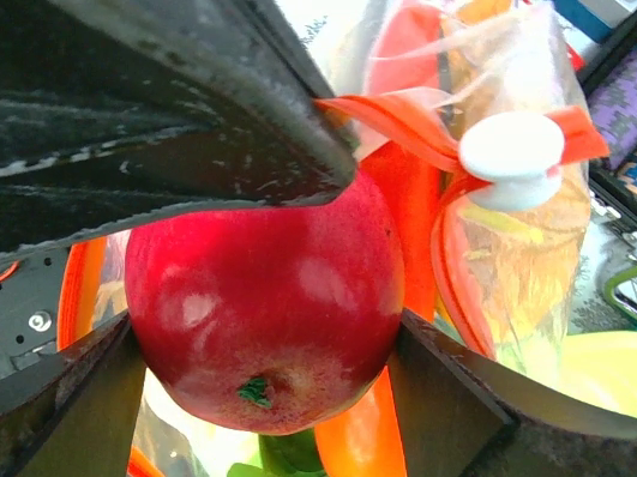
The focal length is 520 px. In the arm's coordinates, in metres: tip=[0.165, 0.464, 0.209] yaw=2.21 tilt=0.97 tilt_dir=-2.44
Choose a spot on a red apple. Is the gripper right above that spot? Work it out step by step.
Red apple: pixel (265, 290)
Where the gripper would land: (266, 318)
Gap right in the picture ≈ 0.005 m
Gap up in the picture ≈ 0.007 m
Picture right, in the arm's axes = (cos(yaw), sin(yaw)) = (cos(2.21), sin(2.21)) = (-0.597, 0.803)
Picture up, in the arm's axes = (-sin(yaw), cos(yaw)) = (-0.803, -0.597)
Move = gap right × picture right + gap up × picture up = 0.005 × (-0.597, 0.803) + 0.007 × (-0.803, -0.597) = (-0.009, 0.000) m
New position = tip + move = (0.165, 0.464) + (-0.009, 0.000) = (0.156, 0.464) m
Length of the move = √((-0.009)² + 0.000²) = 0.009 m
Lined up (within 0.02 m)? 0.009 < 0.02, so yes
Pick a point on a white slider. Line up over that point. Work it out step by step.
White slider: pixel (512, 144)
Where the gripper would land: (266, 318)
Gap right in the picture ≈ 0.046 m
Gap up in the picture ≈ 0.030 m
Picture right, in the arm's axes = (cos(yaw), sin(yaw)) = (cos(2.21), sin(2.21)) = (-0.597, 0.803)
Picture up, in the arm's axes = (-sin(yaw), cos(yaw)) = (-0.803, -0.597)
Move = gap right × picture right + gap up × picture up = 0.046 × (-0.597, 0.803) + 0.030 × (-0.803, -0.597) = (-0.052, 0.019) m
New position = tip + move = (0.165, 0.464) + (-0.052, 0.019) = (0.113, 0.483) m
Length of the move = √((-0.052)² + 0.019²) = 0.055 m
Lined up before moving (within 0.02 m)? 0.055 ≥ 0.02, so no
